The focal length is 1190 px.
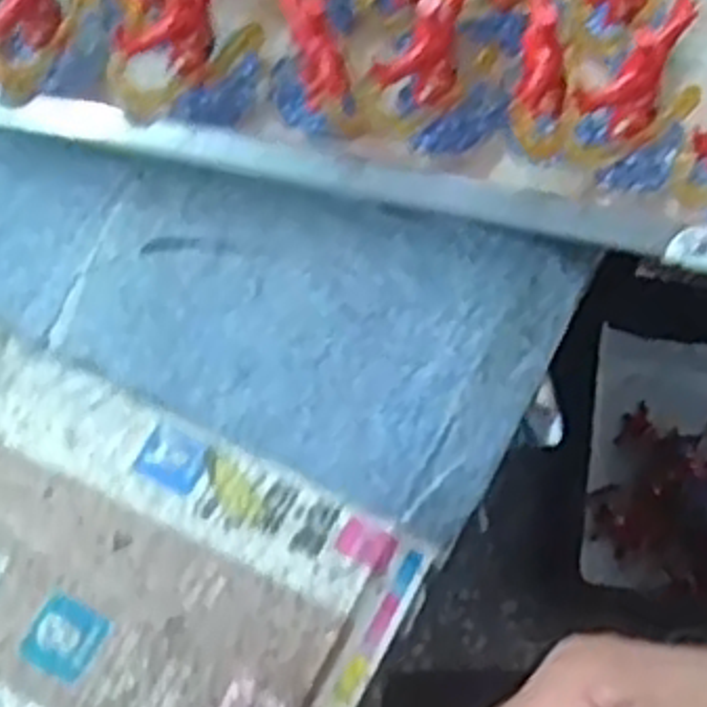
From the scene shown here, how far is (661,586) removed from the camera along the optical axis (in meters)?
0.995

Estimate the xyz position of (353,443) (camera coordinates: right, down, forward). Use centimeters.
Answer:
(0.0, 2.7, 35.4)

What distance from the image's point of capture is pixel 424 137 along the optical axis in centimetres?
39.4

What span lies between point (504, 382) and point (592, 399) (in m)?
0.725

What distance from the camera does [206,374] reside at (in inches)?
14.32

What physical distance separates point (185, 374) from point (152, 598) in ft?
0.225

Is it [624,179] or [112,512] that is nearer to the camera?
[112,512]

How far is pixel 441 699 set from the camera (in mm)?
526

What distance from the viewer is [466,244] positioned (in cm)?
37.8

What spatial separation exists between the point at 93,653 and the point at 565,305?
0.175 meters

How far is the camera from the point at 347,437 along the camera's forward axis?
1.164 feet

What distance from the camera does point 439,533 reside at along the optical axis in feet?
1.143

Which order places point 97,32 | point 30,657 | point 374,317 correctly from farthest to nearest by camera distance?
1. point 97,32
2. point 374,317
3. point 30,657

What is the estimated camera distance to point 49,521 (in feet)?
1.134

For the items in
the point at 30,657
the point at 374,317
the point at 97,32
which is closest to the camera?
the point at 30,657

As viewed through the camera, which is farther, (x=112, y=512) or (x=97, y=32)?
(x=97, y=32)

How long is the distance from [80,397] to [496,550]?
0.776 m

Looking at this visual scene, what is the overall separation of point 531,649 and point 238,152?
74.2 centimetres

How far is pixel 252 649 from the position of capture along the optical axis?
0.329m

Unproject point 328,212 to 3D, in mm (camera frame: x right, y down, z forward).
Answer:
(-8, -45, 387)

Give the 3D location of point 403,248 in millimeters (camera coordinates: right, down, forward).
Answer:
(16, -33, 380)

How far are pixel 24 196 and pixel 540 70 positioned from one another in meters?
0.168
